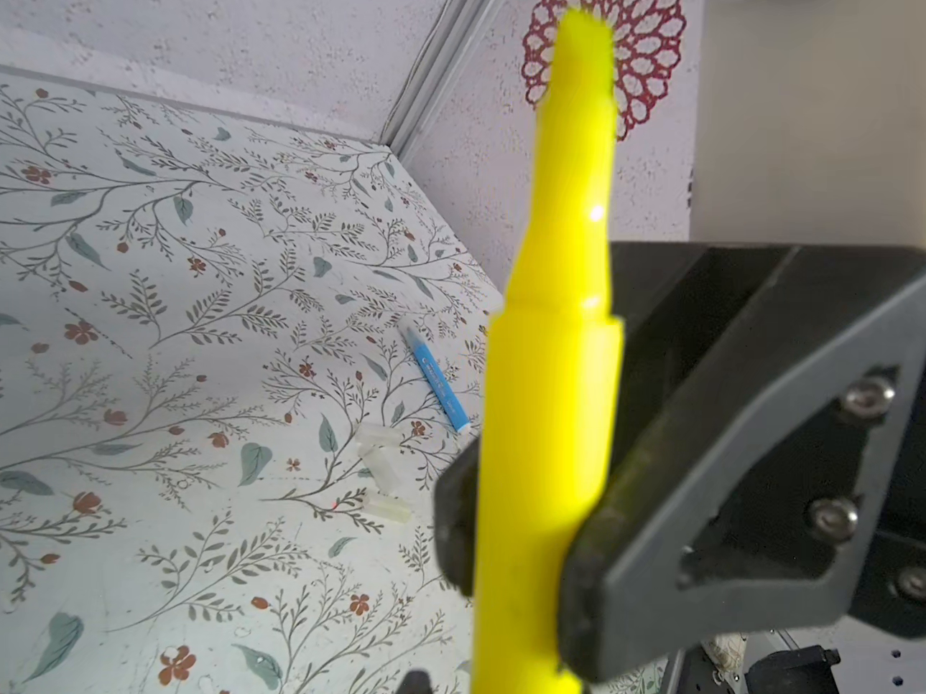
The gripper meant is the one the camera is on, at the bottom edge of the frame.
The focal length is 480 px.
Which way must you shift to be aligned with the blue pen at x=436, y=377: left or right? Left.
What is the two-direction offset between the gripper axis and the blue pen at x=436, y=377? Left 65 mm; down 88 mm.
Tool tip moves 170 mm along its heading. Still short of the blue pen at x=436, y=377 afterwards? Yes.
